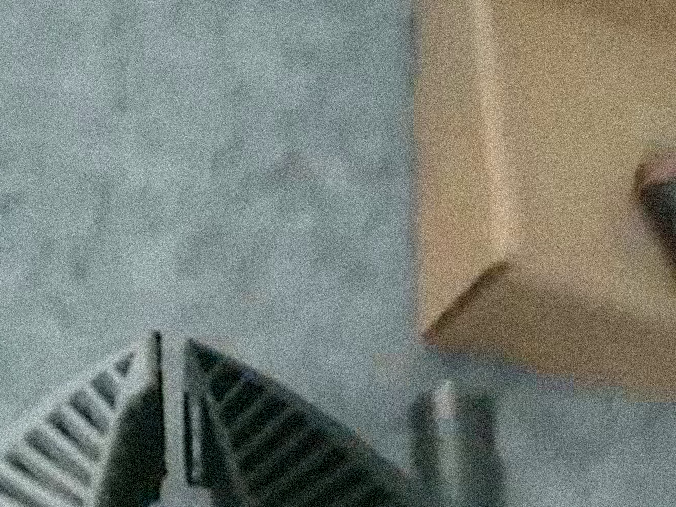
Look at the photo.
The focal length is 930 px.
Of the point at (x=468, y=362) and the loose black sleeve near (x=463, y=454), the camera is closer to the loose black sleeve near (x=463, y=454).
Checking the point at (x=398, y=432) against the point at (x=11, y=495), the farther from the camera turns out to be the point at (x=398, y=432).
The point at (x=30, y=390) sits 174 millimeters from the camera.
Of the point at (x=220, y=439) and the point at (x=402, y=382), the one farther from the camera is the point at (x=402, y=382).
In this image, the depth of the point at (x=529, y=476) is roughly 205 millimeters.
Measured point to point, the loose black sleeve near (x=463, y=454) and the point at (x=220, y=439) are 81 millimeters apart.
